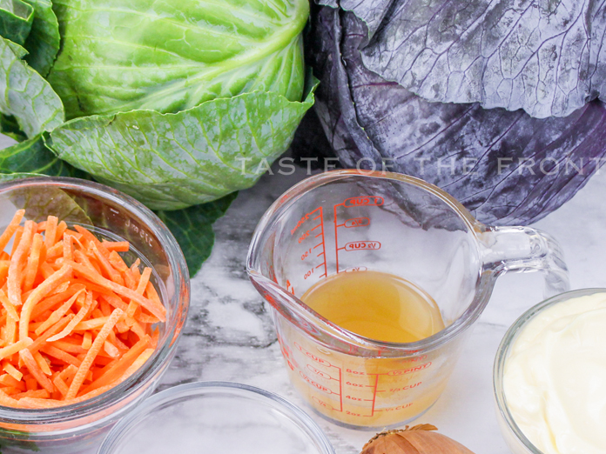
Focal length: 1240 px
For this image, determine the depth of the glass measuring cup seen at <393, 249>. (in millimeters) Tell me briefly.
Answer: About 516 mm from the camera.
So how far away from us is the glass bowl of shredded carrot seen at <42, 309> in this picture? (in millimeters) Answer in a sentence.
Answer: I'd estimate 482 mm.
What distance is the point at <508, 116> from the camera at? (in millimeters) Answer in a sentence.
Answer: It's roughly 493 mm from the lens.
Not the pixel distance, the real one: how far is the point at <508, 116> from the glass bowl of shredded carrot seen at <42, 309>? (in millimeters) Tell me briefly.
Answer: Somewhere around 200 mm.
What's the 3D distance the glass measuring cup seen at <393, 249> to the point at <506, 37>? (in millimeters) Tell me briefly.
Answer: Straight line: 97 mm.
Could you estimate how far the point at <602, 335> is from the camera? (in millimeters) Tell me briefly.
Answer: 468 mm from the camera.
